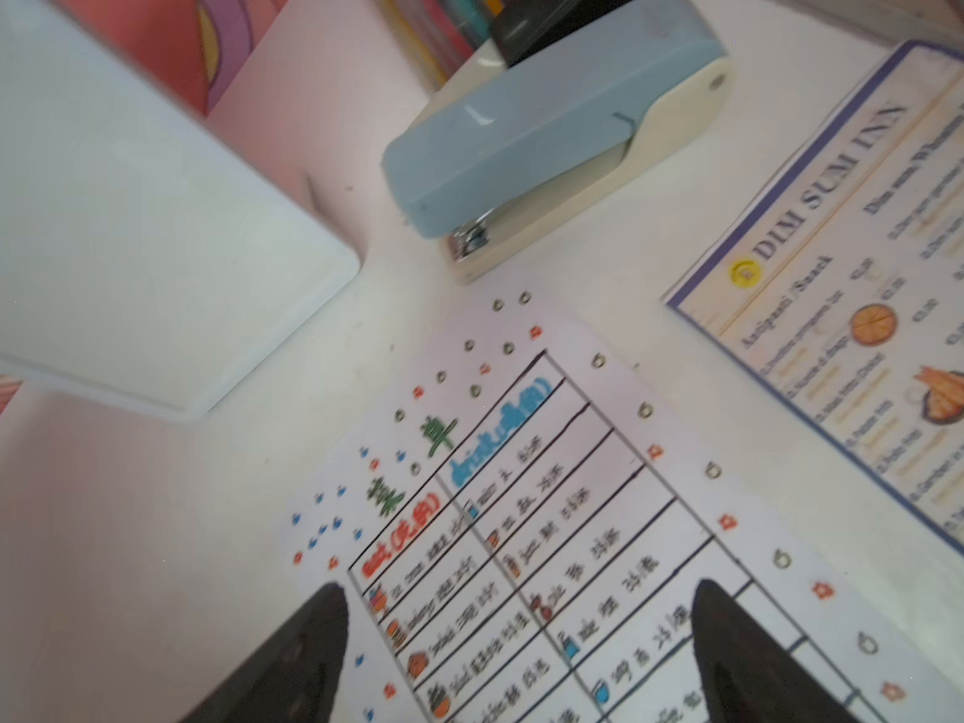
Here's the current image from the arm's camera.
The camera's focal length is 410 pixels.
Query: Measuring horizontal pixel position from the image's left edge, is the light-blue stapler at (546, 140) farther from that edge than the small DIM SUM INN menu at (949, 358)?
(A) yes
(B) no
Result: (B) no
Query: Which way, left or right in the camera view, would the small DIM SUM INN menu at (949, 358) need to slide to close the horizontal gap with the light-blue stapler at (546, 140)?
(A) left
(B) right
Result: (A) left
